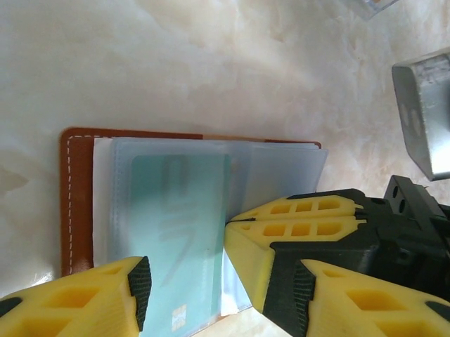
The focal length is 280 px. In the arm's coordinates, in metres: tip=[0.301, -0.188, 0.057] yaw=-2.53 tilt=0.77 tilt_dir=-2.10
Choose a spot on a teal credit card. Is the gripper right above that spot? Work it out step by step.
Teal credit card: at (178, 192)
Spot straight below the gripper: (171, 241)
Gap right in the picture: about 0.004 m
Gap up in the picture: about 0.021 m
Picture right, in the arm's axes = (cos(yaw), sin(yaw)) = (cos(-2.53), sin(-2.53)) = (-0.819, -0.574)
Picture up, in the arm's axes = (-sin(yaw), cos(yaw)) = (0.574, -0.819)
Move = gap right * picture right + gap up * picture up = 0.004 * (-0.819, -0.574) + 0.021 * (0.574, -0.819) = (0.009, -0.019) m
New position = tip + move = (0.301, -0.188) + (0.009, -0.019) = (0.310, -0.207) m
Length of the move = sqrt(0.009^2 + (-0.019)^2) = 0.021 m
Lined up (within 0.02 m)? 0.021 >= 0.02, so no
